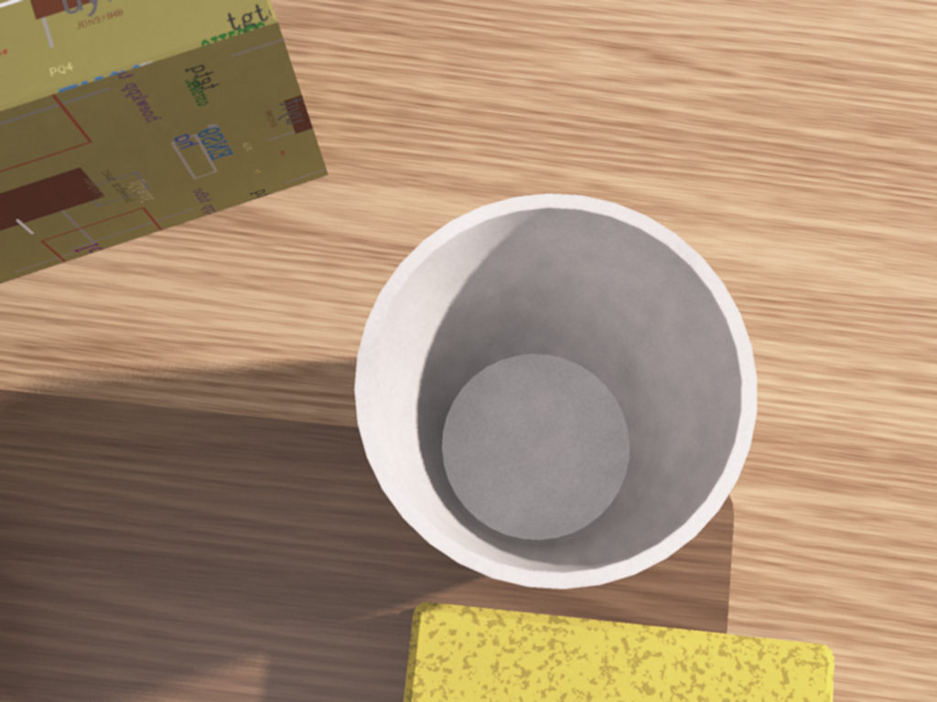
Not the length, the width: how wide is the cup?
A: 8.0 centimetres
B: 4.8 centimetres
A

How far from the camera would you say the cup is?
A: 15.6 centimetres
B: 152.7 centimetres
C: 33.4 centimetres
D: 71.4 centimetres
C

